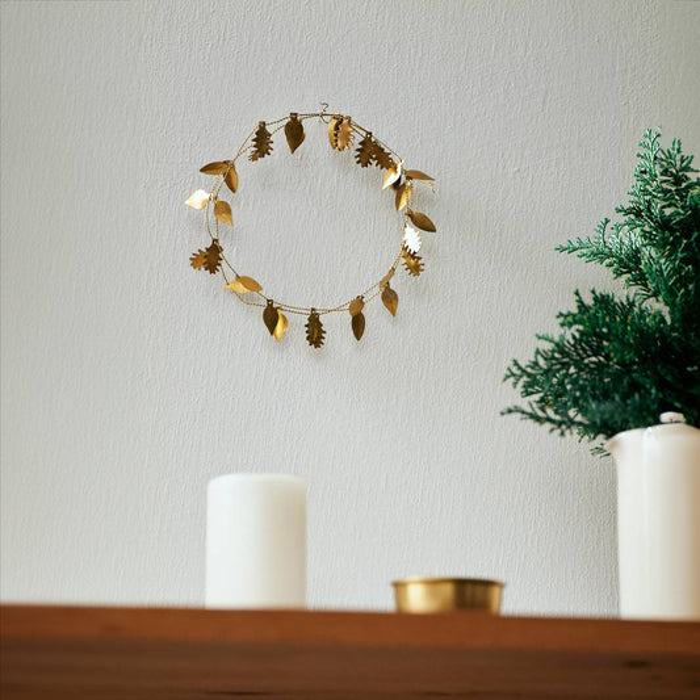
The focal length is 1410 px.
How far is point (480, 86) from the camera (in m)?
1.26
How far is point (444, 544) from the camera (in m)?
1.17
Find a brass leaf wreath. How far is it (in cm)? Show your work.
Pixel: (364, 159)
Endpoints: (191, 259), (430, 183)
Span in the image = √((430 − 191)² + (259 − 183)²) = 251 px
Physical span ≈ 21.7 cm
Depth = focal length × physical span / span in the image = 1410 × 21.7 / 251 = 121.9 cm
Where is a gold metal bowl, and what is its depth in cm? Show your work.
Pixel: (447, 595)
Endpoints: (394, 594), (499, 595)
Span in the image = √((499 − 394)² + (595 − 594)²) = 105 px
Physical span ≈ 7.1 cm
Depth = focal length × physical span / span in the image = 1410 × 7.1 / 105 = 95.3 cm
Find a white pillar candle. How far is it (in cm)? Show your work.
Pixel: (256, 541)
Endpoints: (255, 607), (258, 474)
Span in the image = √((258 − 255)² + (607 − 474)²) = 133 px
Physical span ≈ 9.2 cm
Depth = focal length × physical span / span in the image = 1410 × 9.2 / 133 = 97.5 cm
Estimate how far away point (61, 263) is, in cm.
120.5
